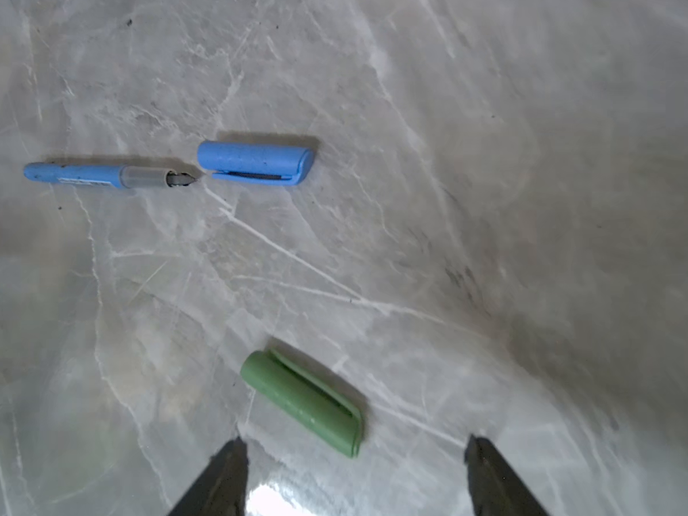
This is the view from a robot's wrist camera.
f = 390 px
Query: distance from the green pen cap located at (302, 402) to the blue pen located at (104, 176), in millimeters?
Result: about 154 millimeters
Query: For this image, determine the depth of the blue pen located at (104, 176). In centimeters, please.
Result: about 20.8 centimeters
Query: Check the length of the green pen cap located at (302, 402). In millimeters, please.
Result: about 57 millimeters
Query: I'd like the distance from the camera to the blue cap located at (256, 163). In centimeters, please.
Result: about 17.9 centimeters
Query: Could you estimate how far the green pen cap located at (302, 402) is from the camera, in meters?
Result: about 0.159 meters
